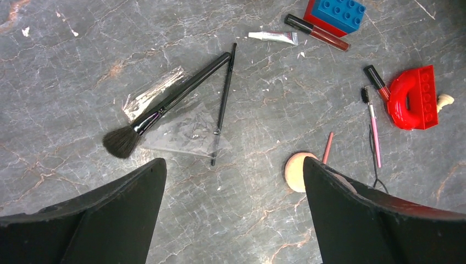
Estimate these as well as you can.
Input: To make the thin brush at pixel x=364, y=93 bump the big black brush at pixel x=120, y=140 by a sideways shove, should the shove go rightward or leftward, as the camera sees it?
Output: Leftward.
Input: With x increasing to the right across the image, is the x-coordinate of the big black brush at pixel x=120, y=140 greater than that of the dark red lip tube at pixel x=303, y=26?
Output: No.
Input: If pixels are streamed from the bottom row upward, does the small white tube at pixel x=282, y=37 arrive after the thin brush at pixel x=364, y=93?
Output: Yes.
